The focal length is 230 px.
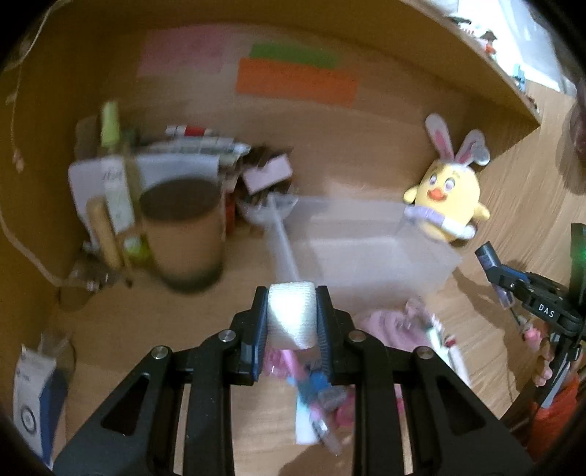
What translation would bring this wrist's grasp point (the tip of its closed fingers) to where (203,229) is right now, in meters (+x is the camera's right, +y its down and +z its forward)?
(-0.087, -0.043, 0.079)

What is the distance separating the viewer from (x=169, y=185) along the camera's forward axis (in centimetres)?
22.2

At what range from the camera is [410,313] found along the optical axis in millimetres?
260

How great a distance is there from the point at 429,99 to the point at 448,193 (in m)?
0.21

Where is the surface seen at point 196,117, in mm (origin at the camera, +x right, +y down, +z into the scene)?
(-160, -201, 313)

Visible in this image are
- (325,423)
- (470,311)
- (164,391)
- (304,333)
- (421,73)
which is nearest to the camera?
(164,391)

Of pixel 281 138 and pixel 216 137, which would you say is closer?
pixel 216 137

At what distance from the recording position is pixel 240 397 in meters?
0.17

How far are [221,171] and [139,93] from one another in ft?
0.75

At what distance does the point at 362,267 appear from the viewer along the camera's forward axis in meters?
0.34

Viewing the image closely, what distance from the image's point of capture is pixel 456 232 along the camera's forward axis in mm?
351

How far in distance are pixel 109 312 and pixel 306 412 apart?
246 mm

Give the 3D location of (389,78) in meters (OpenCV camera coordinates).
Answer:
(0.188, -0.307, 0.324)

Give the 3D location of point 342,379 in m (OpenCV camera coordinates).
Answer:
(0.016, 0.047, 0.062)

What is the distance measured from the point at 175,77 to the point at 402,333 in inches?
19.02

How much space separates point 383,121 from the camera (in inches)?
14.94

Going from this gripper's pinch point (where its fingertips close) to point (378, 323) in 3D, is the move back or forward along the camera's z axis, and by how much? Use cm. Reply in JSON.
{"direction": "forward", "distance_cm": 8.8}

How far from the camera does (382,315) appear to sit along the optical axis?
0.763ft

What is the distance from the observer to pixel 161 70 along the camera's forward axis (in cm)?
24.4

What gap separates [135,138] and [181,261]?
257 millimetres

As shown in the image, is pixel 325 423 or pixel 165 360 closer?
pixel 165 360

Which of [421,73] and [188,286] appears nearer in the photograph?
[188,286]

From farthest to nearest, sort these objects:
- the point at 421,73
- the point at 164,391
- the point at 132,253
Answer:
the point at 421,73
the point at 132,253
the point at 164,391

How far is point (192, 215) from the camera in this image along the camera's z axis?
190 millimetres

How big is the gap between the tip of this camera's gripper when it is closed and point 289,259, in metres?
0.08

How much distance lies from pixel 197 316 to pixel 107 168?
0.19m

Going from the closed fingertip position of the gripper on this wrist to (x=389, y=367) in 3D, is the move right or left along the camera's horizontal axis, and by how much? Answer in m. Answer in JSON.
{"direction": "right", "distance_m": 0.030}
